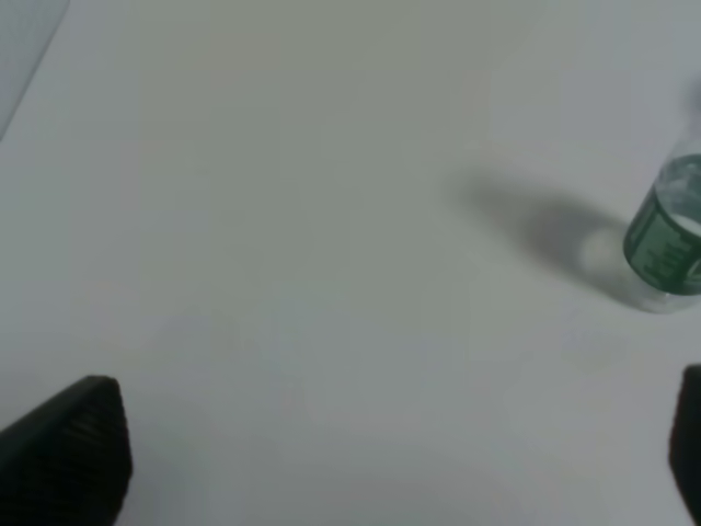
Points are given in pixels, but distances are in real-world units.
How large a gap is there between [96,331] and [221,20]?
1.023ft

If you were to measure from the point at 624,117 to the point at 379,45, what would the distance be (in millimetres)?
200

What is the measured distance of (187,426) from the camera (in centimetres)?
35.4

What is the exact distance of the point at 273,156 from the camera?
47.7 cm

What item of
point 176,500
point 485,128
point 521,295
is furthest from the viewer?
point 485,128

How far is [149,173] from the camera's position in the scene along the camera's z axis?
0.47 m

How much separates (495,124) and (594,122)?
0.07 meters

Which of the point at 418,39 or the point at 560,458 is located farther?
the point at 418,39

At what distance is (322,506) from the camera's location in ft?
1.08

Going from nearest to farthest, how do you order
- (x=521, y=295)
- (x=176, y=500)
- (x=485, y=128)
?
1. (x=176, y=500)
2. (x=521, y=295)
3. (x=485, y=128)

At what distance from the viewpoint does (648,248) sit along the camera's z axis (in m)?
0.35

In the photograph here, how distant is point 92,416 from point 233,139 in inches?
15.64

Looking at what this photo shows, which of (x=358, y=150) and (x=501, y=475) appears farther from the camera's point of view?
(x=358, y=150)

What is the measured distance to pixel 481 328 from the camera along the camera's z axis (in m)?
0.39

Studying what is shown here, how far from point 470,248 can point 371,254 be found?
64 mm

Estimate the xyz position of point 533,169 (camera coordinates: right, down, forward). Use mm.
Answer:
(124, -68, 465)

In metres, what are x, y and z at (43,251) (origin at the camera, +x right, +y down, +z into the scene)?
(-0.197, -0.010, 0.422)

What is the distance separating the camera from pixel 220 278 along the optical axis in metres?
0.41

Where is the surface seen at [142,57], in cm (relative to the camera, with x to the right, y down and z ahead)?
(-17.4, -17.0, 54.4)

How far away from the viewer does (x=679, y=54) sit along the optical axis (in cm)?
53.6

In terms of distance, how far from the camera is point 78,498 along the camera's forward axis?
106 mm

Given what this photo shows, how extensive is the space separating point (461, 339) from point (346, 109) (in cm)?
21.1
